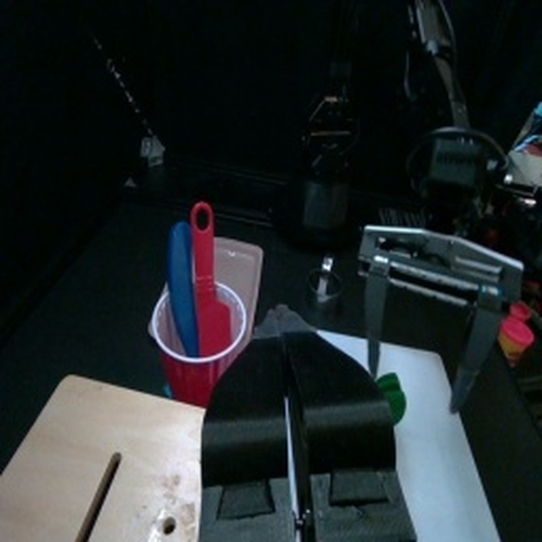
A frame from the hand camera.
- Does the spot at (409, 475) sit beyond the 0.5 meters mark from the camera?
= No.
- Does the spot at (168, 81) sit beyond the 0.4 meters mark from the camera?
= Yes.
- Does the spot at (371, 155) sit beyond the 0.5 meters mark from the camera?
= Yes.
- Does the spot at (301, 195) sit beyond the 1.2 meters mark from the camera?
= No.
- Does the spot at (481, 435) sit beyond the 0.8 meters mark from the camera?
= No.
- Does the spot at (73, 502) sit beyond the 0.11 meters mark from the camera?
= Yes.
